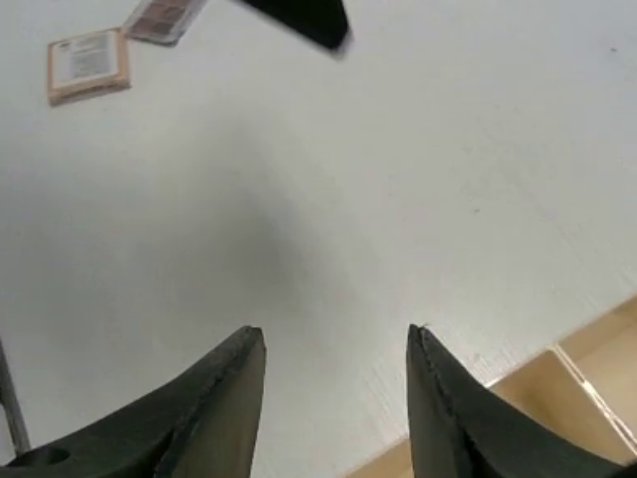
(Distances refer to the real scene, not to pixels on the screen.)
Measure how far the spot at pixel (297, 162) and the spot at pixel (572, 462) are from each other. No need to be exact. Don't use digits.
Four hundred forty-seven millimetres.
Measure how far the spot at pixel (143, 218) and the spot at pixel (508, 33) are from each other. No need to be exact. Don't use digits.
Three hundred forty-three millimetres.
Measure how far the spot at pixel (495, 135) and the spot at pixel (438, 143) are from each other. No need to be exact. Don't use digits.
Forty-five millimetres.
